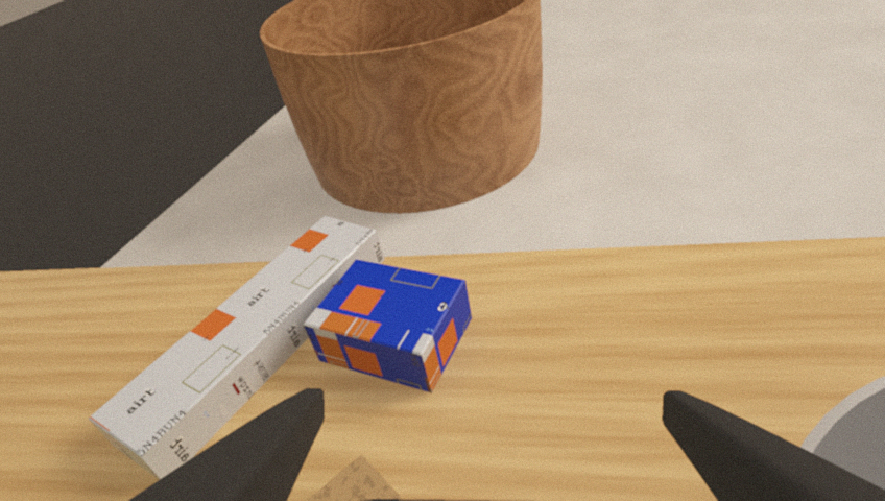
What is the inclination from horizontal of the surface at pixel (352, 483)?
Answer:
Roughly 0°.
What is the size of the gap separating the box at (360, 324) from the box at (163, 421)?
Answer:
Roughly 1.0 centimetres.
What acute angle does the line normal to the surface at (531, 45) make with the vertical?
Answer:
Roughly 89°.
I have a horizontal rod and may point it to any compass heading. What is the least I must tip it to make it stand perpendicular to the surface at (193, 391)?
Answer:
Roughly 90°.
